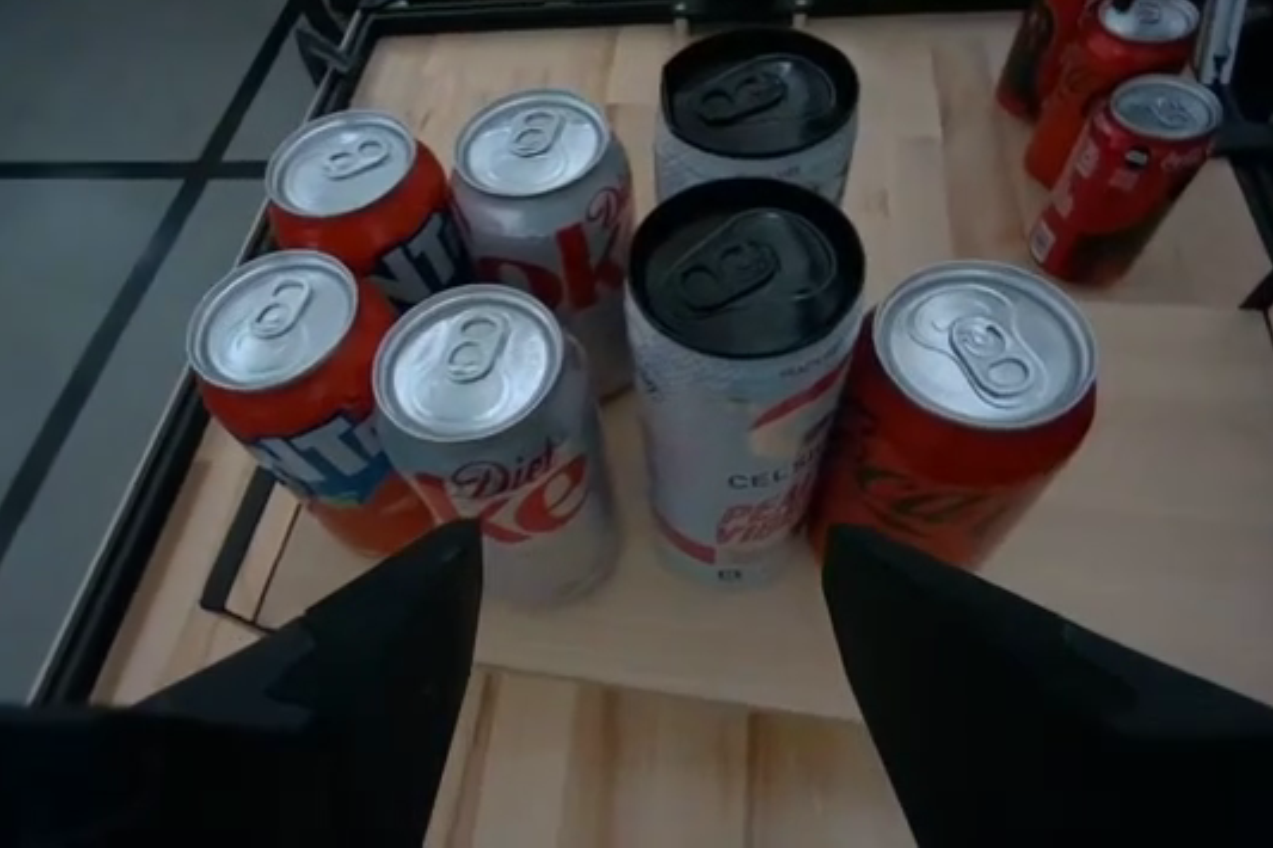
Would the red can at column 1145, row 144 have a bigger row number than the silver can at column 481, row 383 in an image array where row 0 is the top? Answer: no
If a scanner read this picture from top to bottom, which of the red can at column 1145, row 144 or the silver can at column 481, row 383 would get scanned first? Answer: the red can
Would the claim 'the silver can at column 481, row 383 sits to the left of the red can at column 1145, row 144 from the camera's view' be accurate? Answer: yes
Which side of the silver can at column 481, row 383 is the inner side, facing the red can at column 1145, row 144, in the image, right or left? Answer: right
Of the statements the silver can at column 481, row 383 is nearer or the red can at column 1145, row 144 is nearer, regarding closeness to the lens, which one holds? Answer: the silver can is nearer
